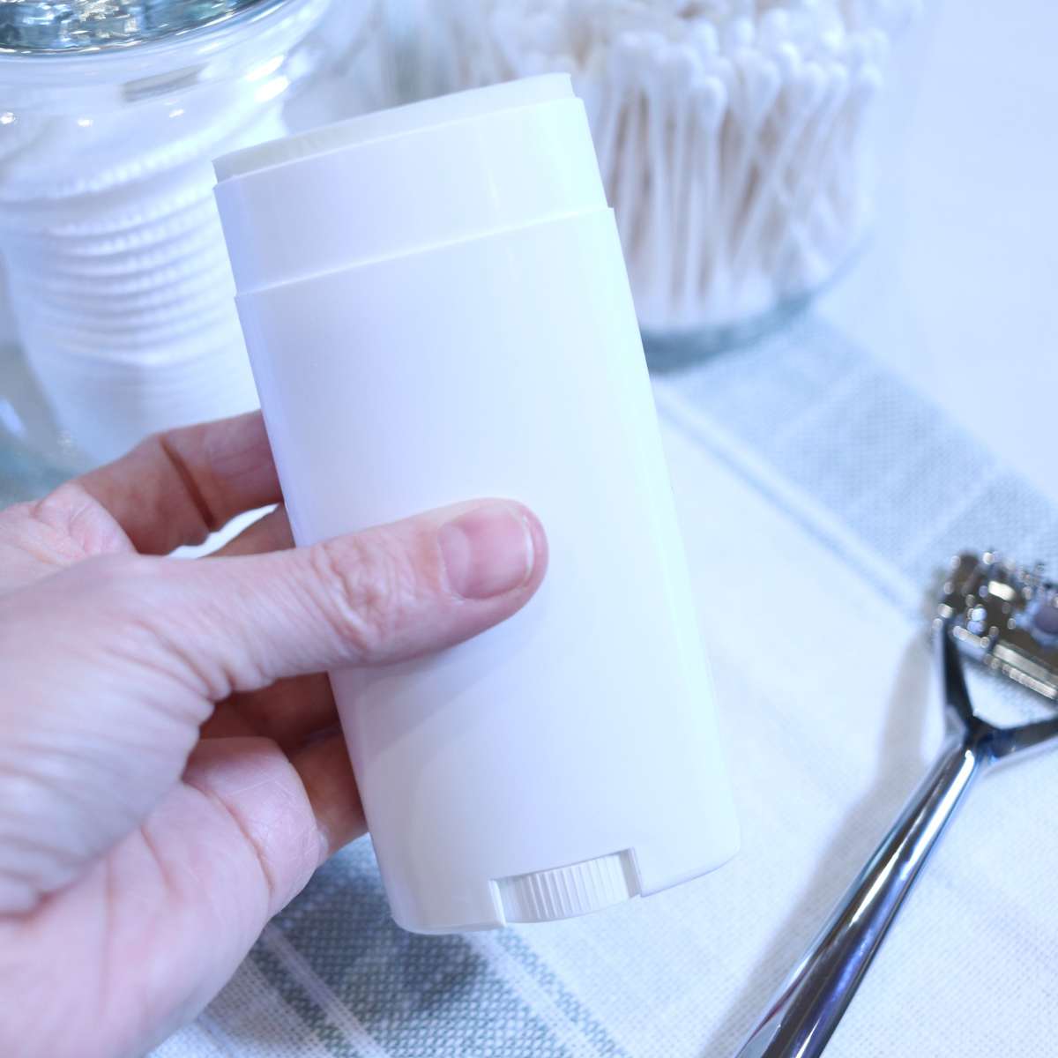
Prompt: Looking at this photo, what's the depth of the point at x=957, y=868?
Response: Around 30.3 centimeters.

Prompt: Can you tell how far the white plastic tube seen at x=471, y=398 is from the camera?
Response: Around 25.2 centimeters.

Prompt: Given the point at x=938, y=380 and the point at x=817, y=733, return the one closer to the camera.
Response: The point at x=817, y=733.

Prompt: Judging from the image, how far is the white plastic tube seen at x=471, y=398 from the point at x=957, y=868?
Response: Around 12.4 centimeters.

Prompt: depth from camera for the point at x=376, y=154
Response: Around 24.5 centimeters.

